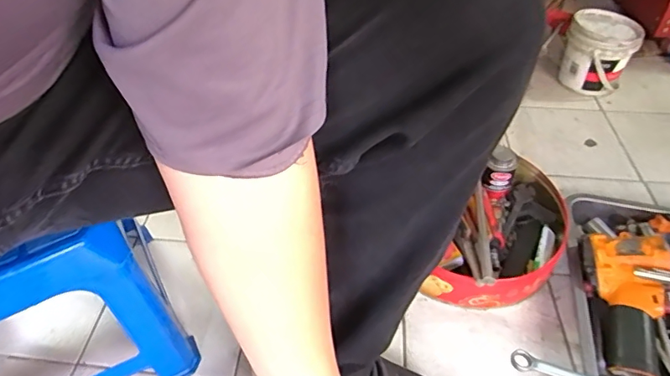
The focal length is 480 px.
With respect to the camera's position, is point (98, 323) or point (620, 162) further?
point (620, 162)

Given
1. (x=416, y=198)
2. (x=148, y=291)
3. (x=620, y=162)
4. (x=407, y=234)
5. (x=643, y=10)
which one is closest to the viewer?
(x=416, y=198)

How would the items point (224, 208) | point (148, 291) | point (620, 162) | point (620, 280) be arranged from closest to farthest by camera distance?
point (224, 208)
point (148, 291)
point (620, 280)
point (620, 162)

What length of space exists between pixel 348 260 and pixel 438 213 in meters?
0.073

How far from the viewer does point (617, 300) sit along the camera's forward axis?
0.613m

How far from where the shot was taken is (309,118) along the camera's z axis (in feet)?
0.810

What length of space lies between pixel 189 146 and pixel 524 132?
0.812 meters

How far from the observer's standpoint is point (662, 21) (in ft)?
3.435

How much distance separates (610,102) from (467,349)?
63.6 cm

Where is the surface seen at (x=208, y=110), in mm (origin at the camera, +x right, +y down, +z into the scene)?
(-58, -36, 217)

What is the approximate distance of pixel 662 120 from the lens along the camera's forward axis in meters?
0.963

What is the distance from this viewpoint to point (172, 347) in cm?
54.3

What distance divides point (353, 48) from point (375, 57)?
1.3cm

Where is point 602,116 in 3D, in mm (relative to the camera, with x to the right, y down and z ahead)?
(511, -139, 957)

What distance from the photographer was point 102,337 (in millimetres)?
604

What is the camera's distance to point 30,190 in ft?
0.999

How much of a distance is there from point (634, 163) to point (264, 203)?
82.5 cm

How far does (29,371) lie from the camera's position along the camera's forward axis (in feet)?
1.892

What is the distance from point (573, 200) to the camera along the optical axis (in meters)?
0.753

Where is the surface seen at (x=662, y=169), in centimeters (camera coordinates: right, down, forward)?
(54.9, -3.4, 85.3)

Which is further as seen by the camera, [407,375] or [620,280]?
[620,280]

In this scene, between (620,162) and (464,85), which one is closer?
(464,85)

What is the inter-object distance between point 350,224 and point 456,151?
3.35 inches
